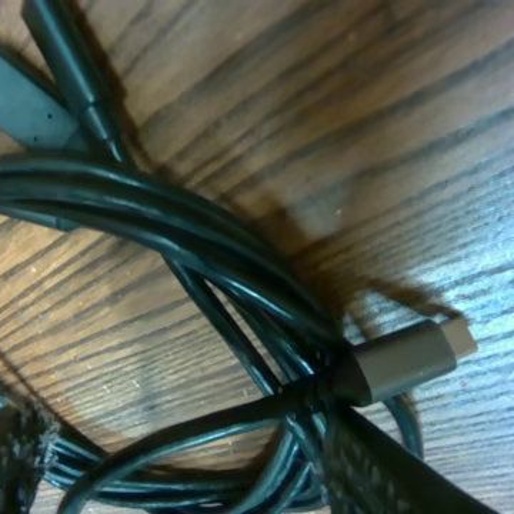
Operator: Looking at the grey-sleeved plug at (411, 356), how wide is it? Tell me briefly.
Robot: Roughly 1.1 cm.
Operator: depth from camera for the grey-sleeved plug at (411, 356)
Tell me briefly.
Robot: It's about 9.4 cm away.
